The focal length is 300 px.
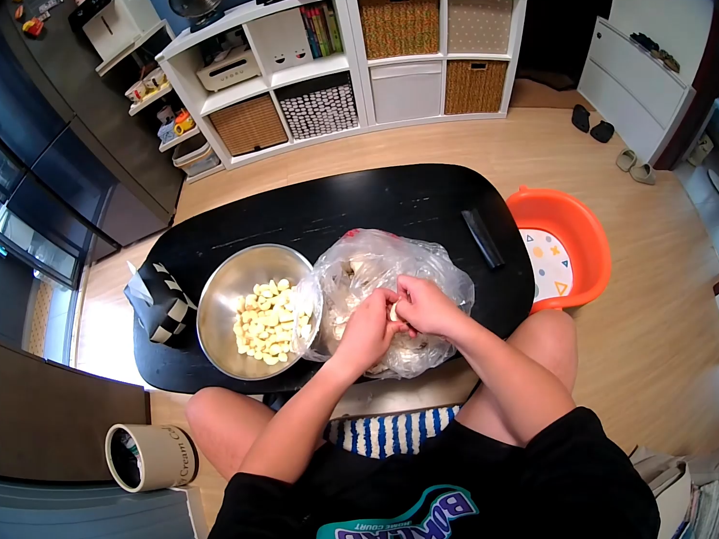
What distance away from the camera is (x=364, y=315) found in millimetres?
420

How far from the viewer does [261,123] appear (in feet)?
4.105

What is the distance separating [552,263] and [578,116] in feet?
4.446

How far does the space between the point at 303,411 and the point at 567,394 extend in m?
0.359

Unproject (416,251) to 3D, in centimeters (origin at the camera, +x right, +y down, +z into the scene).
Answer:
(9.2, -3.0, 47.2)

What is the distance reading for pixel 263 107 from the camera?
1163 mm

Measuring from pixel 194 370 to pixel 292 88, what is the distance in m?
1.150

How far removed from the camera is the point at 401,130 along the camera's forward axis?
4.359 feet

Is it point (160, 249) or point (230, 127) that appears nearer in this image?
point (160, 249)

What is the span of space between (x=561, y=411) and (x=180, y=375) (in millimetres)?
707

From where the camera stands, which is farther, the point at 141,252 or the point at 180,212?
the point at 180,212

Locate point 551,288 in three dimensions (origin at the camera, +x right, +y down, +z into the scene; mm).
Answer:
(547, 47, 714)

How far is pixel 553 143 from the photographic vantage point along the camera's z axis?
1.228 metres

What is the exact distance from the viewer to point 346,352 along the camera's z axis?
403 mm

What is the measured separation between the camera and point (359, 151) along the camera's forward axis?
130.6 centimetres

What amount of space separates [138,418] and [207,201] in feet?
3.480

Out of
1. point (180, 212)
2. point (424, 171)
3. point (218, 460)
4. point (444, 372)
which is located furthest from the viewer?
point (180, 212)

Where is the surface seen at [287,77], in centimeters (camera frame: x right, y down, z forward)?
(-31.5, -85.8, 108.6)

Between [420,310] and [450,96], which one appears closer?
[420,310]

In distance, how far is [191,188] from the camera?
1.427m

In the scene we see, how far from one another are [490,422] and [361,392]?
0.552m

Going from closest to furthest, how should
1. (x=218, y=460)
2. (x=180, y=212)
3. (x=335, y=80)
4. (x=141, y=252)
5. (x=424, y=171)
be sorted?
(x=218, y=460) → (x=424, y=171) → (x=335, y=80) → (x=141, y=252) → (x=180, y=212)

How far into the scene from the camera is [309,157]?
4.385 ft
